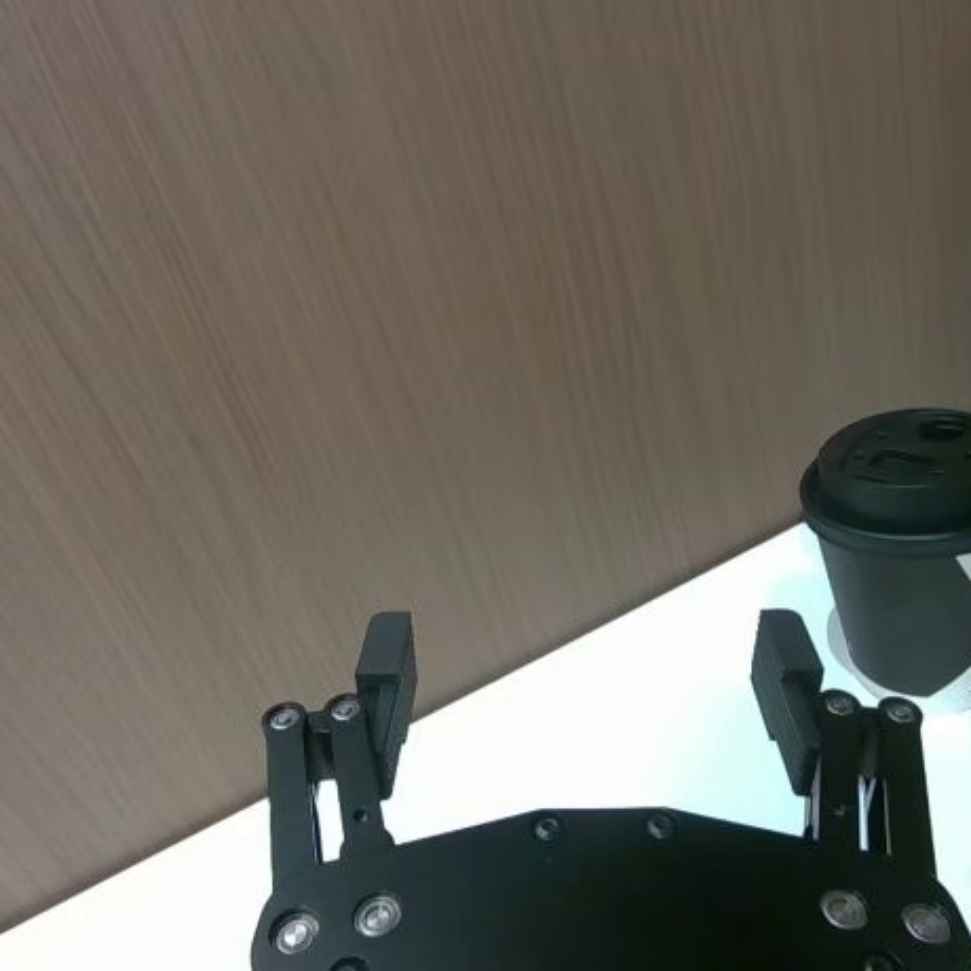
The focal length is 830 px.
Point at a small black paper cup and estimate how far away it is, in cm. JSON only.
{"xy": [923, 558], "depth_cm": 29.4}
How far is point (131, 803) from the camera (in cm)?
37.7
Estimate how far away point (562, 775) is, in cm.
36.5
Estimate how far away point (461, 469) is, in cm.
39.7
